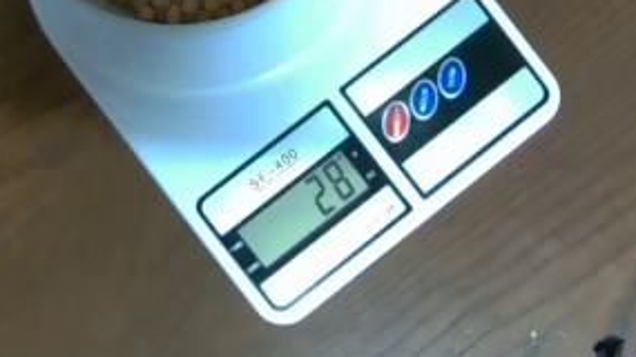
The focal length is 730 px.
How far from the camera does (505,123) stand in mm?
297

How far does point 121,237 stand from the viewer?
0.299 metres

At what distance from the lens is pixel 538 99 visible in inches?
11.74

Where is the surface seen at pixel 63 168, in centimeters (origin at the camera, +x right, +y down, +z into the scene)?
(-10.9, -0.4, 30.0)

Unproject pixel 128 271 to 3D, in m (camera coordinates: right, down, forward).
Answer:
(-0.079, 0.038, 0.298)

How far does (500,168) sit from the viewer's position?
0.311 metres

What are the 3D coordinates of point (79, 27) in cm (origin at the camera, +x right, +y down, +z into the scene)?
(-8.7, -5.5, 25.4)

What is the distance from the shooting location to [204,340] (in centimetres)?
29.7

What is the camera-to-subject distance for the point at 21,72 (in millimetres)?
303

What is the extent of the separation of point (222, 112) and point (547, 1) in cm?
15.0

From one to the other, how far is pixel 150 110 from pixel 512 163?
0.495 feet

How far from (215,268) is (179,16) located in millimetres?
105

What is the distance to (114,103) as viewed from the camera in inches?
10.86

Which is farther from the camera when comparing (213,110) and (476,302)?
(476,302)

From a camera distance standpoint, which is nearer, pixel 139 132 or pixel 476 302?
pixel 139 132

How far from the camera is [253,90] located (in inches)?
11.12

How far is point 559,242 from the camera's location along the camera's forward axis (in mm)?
310

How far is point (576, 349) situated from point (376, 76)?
0.136 meters

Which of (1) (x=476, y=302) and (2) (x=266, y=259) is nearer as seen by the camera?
(2) (x=266, y=259)

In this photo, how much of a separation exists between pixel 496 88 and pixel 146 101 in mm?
139

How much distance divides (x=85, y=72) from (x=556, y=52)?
0.196m
